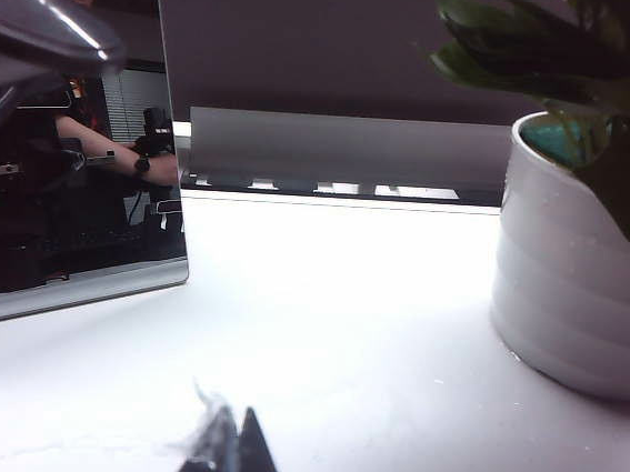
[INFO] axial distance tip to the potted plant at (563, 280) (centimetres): 16
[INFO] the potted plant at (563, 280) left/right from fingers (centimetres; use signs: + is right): 16
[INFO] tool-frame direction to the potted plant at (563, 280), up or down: down
